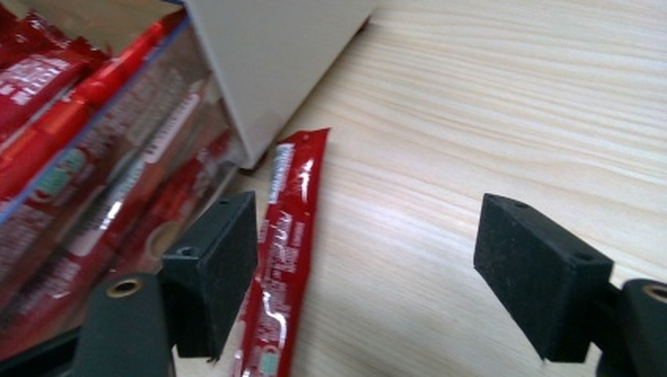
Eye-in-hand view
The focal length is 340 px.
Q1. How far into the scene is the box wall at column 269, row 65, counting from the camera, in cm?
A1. 12.5 centimetres

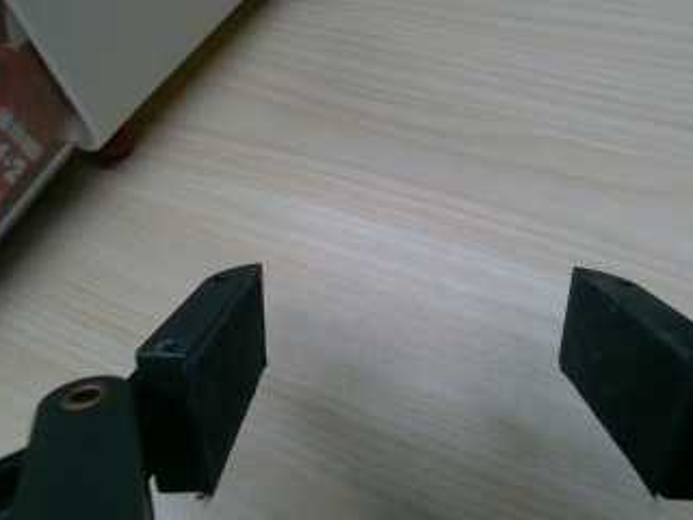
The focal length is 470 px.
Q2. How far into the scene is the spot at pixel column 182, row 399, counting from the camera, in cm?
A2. 6.6 centimetres

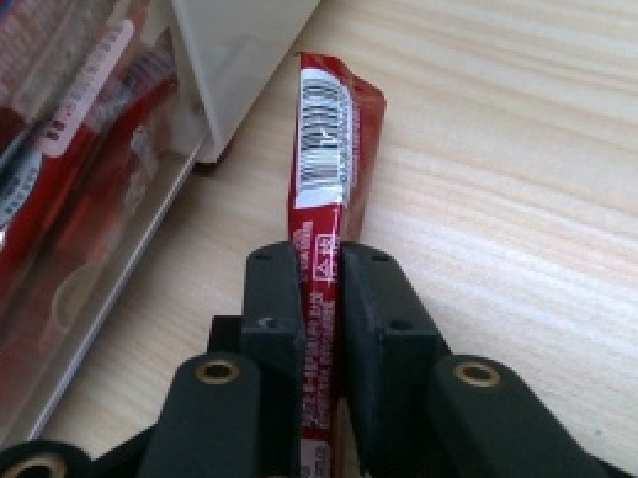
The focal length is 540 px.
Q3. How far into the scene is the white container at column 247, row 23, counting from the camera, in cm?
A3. 10.9 centimetres

